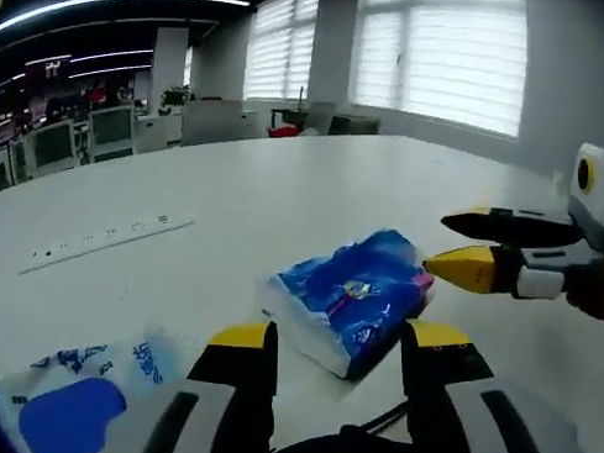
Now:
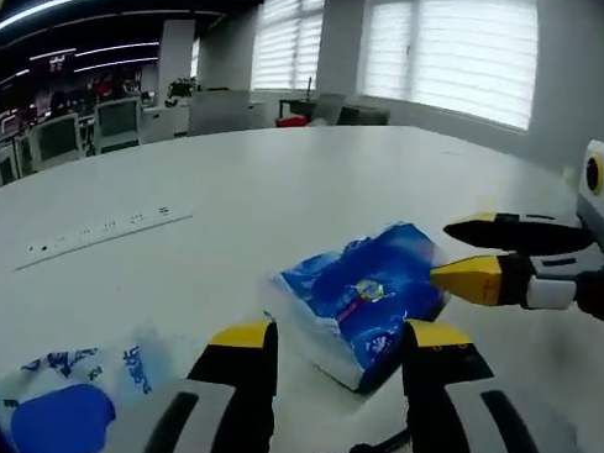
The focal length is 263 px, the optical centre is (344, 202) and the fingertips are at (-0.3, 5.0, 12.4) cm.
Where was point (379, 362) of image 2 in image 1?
[364, 351]
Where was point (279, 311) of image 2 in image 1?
[276, 308]
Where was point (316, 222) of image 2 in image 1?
[309, 229]
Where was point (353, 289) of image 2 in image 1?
[341, 288]
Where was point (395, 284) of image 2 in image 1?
[380, 284]
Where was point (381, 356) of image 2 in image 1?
[365, 345]
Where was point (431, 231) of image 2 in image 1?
[414, 236]
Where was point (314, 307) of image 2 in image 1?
[307, 303]
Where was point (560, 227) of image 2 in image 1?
[550, 223]
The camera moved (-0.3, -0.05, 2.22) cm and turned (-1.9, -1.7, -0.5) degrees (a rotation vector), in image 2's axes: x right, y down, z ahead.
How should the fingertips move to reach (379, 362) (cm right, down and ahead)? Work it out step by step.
Same point in image 1: (364, 351)
Lens distortion: too large to triangulate
Estimated depth ≈ 13.1 cm
Right of the camera ≈ 2.0 cm
Down from the camera ≈ 9.3 cm
Offset = (right, down, depth) − fingertips = (2.0, 9.3, 13.1) − (-0.3, 5.0, 12.4) = (2.3, 4.3, 0.7) cm
Between the fingers? no
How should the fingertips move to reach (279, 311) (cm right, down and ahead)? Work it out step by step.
Same point in image 1: (276, 308)
Lens distortion: small
With the camera's turn undone = (276, 308) rotated by (1.9, 1.7, 0.5) degrees = (284, 297)
Disparity in y = 297 − 311 = -14 px
Pixels from centre = 297 − 202 = 95 px
Depth = (focal length × move down − pixels from centre × move ahead) / disparity = (263 × (-0.05) − 95 × 2.22) / (-14) = (-13.15 − 210.9) / (-14) = -224.05 / (-14) = 16.0 cm
Right of the camera ≈ -4.3 cm
Down from the camera ≈ 7.2 cm
Offset = (right, down, depth) − fingertips = (-4.3, 7.2, 16.0) − (-0.3, 5.0, 12.4) = (-4.0, 2.2, 3.6) cm
Between the fingers? no
